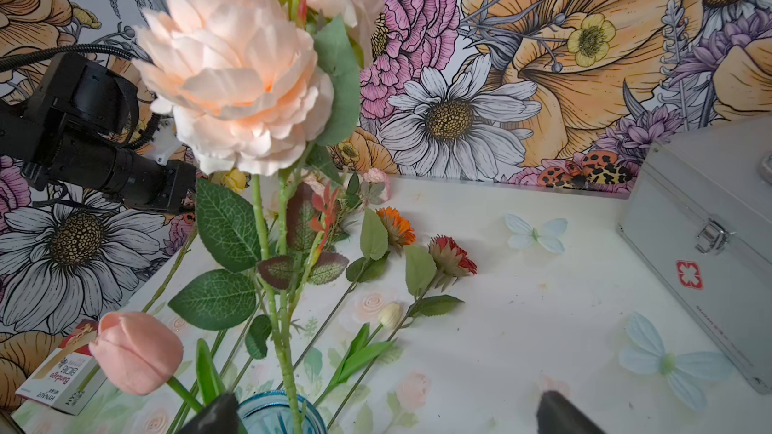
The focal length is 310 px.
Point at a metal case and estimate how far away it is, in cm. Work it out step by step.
Position in the image: (728, 222)
Edge pixels: (727, 124), (727, 355)
Size in pixels = 355 - 124 = 231 px
Actual size ≈ 26.2 cm
Distance = focal length * actual size / size in pixels = 310 * 26.2 / 231 = 35.2 cm
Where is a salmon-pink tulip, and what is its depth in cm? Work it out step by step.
Position in the image: (136, 349)
Edge pixels: (100, 320), (168, 379)
Size in pixels = sqrt((168 - 100)^2 + (379 - 320)^2) = 90 px
Actual size ≈ 4.5 cm
Distance = focal length * actual size / size in pixels = 310 * 4.5 / 90 = 15.5 cm
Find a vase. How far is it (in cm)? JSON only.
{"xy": [268, 421], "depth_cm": 22.8}
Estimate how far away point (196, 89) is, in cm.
10.6
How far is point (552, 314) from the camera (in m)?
0.441
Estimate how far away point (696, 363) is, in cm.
36.9
